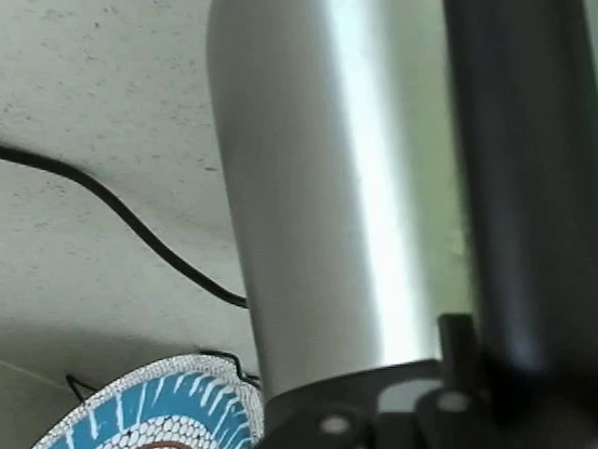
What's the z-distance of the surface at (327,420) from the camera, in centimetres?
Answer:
11.7
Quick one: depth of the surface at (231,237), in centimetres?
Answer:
54.2
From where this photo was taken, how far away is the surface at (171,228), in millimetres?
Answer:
526
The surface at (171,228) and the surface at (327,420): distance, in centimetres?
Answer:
41.9
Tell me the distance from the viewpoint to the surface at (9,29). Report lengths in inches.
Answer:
14.4
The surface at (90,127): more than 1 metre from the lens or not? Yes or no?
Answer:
no
